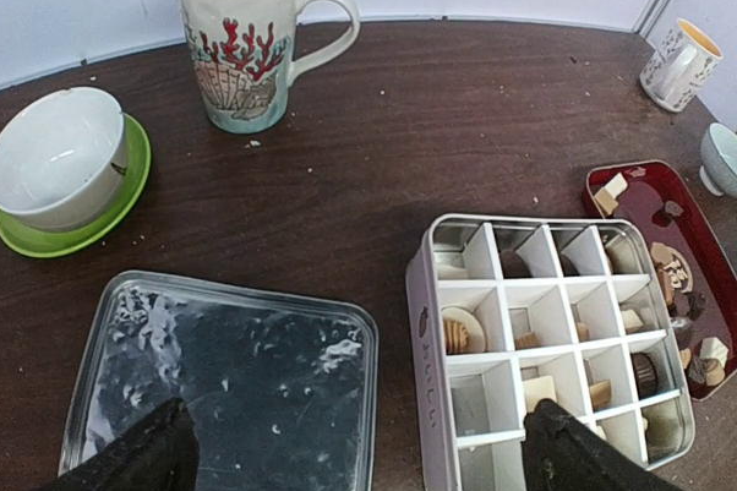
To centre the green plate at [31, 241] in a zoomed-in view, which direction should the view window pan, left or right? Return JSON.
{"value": "left"}
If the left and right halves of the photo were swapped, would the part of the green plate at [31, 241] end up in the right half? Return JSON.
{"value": "yes"}
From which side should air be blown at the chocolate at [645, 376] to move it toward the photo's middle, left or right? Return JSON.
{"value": "right"}
